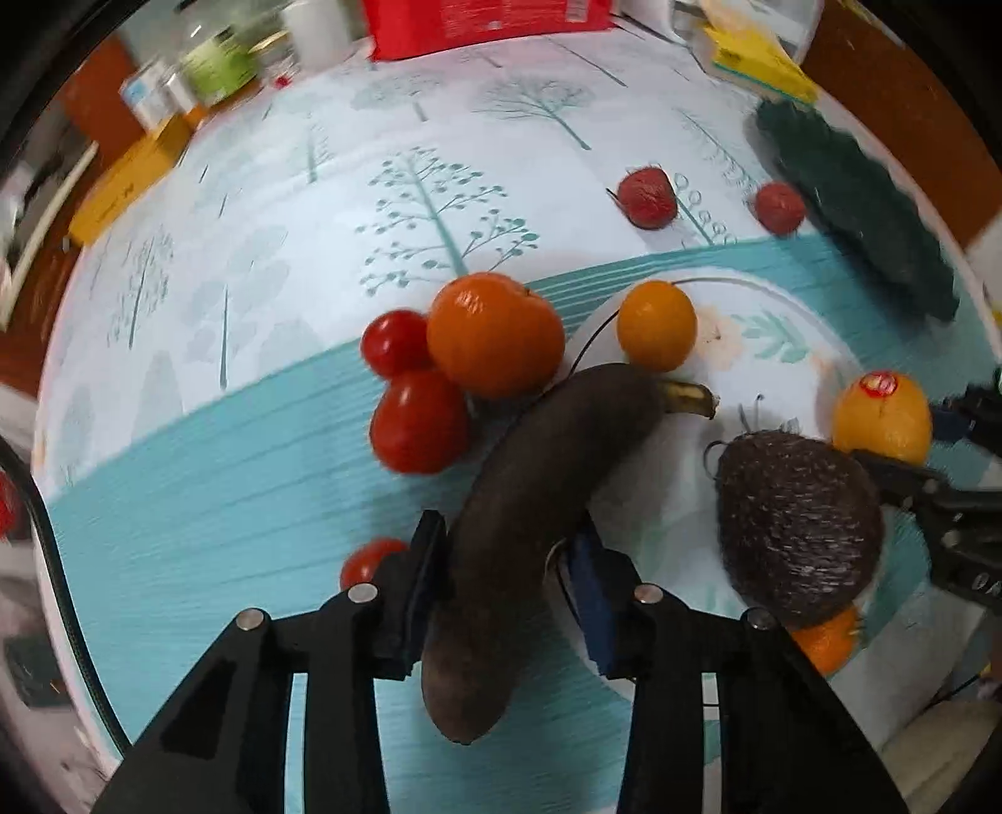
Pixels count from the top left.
> Test: the orange at (495, 337) width greater than 0.02 metres?
yes
> How wide does the red tomato at (419, 431) measure? In m, please. No need to be exact.
about 0.03 metres
> Determine whether the red tomato at (419, 431) or the white plate is closer to the camera.
the red tomato
> Quick one: depth of the orange at (495, 337)? In m, please. No need to be exact.
about 0.11 metres
